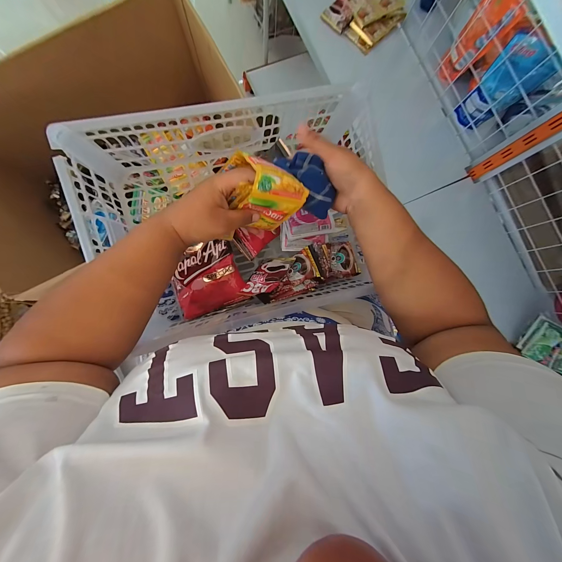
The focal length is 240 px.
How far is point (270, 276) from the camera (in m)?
0.437
